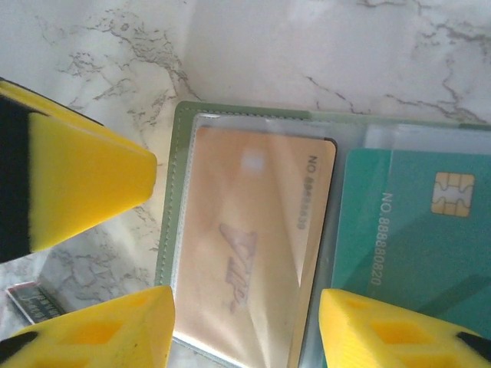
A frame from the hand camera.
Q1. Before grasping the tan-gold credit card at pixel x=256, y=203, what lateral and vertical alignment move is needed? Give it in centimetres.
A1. right by 0.3 cm; up by 2.1 cm

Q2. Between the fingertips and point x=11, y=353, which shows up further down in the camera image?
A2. point x=11, y=353

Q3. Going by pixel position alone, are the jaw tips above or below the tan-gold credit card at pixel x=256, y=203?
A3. below

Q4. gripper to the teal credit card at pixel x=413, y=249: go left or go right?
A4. right

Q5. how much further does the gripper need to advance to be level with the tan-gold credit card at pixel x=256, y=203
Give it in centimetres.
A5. 2.6 cm

